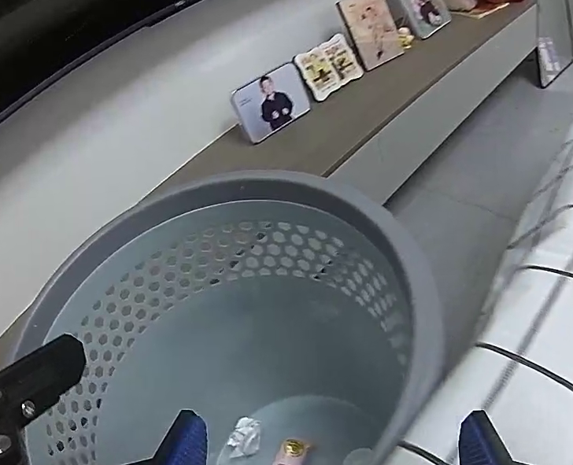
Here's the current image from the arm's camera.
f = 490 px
How far apart are the spot at pixel (102,211) and the spot at pixel (426,63) in real space, point to point, in mm? Leave out the unit.
Answer: 835
farther from camera: the spot at pixel (51,311) or the spot at pixel (79,241)?
Answer: spot at pixel (79,241)
Say whether the spot at pixel (426,63) is located less than 600 millimetres from the camera that shot this. Write 1 for yes and 0 for no.
Answer: 0
